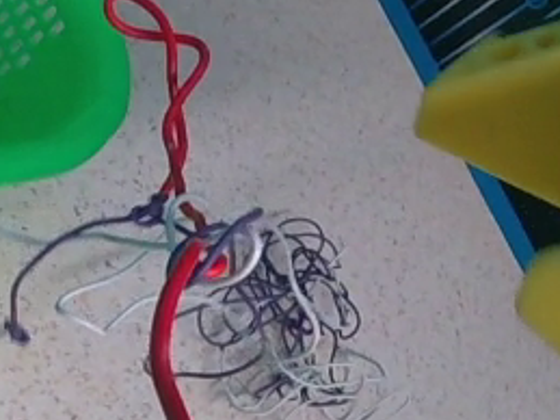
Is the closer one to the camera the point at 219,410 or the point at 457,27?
the point at 219,410

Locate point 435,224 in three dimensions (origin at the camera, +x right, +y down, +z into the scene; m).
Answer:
(0.115, 0.012, 0.660)

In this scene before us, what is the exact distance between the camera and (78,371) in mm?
388

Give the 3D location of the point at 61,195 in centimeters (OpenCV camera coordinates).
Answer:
(-11.2, -0.8, 42.8)

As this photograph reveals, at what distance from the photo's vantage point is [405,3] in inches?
31.37

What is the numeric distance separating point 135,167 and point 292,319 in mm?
125

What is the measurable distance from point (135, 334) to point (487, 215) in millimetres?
386

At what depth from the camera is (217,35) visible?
0.58 meters

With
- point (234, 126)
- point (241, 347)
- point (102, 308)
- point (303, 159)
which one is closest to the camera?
point (102, 308)

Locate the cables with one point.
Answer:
[269, 319]

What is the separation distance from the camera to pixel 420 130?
0.26 m

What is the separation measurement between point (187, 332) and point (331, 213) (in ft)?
0.55

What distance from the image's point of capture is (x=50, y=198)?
1.386 feet

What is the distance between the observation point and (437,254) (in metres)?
0.65

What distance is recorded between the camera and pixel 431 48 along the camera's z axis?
31.09 inches

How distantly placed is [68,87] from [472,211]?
429 millimetres

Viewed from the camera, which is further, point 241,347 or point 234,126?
point 234,126

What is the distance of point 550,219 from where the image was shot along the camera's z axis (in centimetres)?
75.5
